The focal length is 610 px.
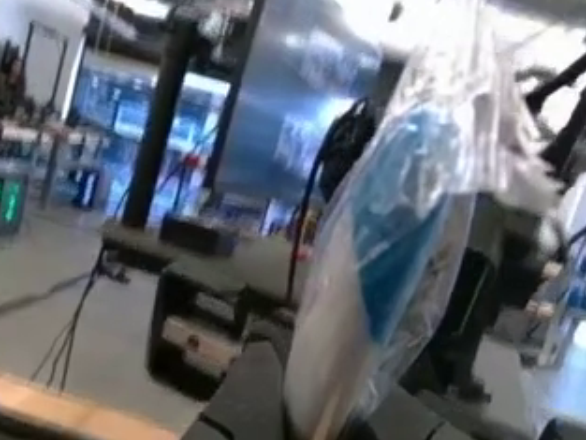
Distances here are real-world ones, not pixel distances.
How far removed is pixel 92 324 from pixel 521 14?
344.3 centimetres

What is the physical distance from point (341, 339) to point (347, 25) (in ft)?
4.31

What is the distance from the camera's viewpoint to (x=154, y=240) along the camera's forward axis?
1.06 metres

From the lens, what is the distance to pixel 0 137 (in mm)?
4696

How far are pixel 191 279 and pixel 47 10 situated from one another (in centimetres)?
566.2

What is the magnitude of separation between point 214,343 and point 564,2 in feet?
14.96

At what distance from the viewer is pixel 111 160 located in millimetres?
5352

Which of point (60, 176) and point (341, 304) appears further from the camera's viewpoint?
point (60, 176)

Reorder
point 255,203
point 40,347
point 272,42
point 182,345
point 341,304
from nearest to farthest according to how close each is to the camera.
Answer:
1. point 341,304
2. point 182,345
3. point 272,42
4. point 255,203
5. point 40,347

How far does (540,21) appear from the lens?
4.26m

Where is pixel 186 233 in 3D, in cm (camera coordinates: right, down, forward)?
(-19.2, 2.4, 106.5)

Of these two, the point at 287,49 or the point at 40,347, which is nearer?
the point at 287,49

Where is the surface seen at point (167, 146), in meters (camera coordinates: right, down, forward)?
(-0.237, -0.136, 1.131)

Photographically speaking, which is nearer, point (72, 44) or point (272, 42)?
point (272, 42)

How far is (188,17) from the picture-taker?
42.66 inches

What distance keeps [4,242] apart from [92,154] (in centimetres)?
114.2

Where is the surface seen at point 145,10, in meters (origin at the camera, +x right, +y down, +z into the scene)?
(-1.309, -1.831, 5.337)

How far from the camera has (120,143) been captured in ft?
17.45

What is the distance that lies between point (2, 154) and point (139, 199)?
167.02 inches

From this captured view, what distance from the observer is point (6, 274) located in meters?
3.81

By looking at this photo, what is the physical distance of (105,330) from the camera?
3.29 metres

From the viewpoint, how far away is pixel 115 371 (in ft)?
9.23

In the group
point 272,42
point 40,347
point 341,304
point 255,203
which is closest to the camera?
point 341,304
